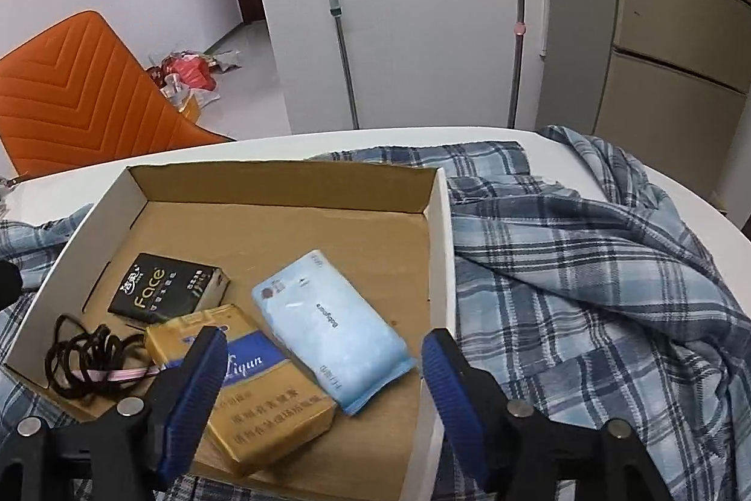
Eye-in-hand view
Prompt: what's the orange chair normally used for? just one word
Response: sitting

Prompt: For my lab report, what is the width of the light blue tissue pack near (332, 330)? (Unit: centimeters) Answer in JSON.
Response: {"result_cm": 4.1}

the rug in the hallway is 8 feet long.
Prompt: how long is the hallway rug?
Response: the hallway rug is 8 feet long.

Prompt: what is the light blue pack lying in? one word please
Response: box

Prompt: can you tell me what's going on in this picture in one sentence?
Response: a gripper is over an open cardboard box holding a light blue pack, a gold pack, a black packet and a coiled dark cable, with blue plaid cloth on the white table around it.

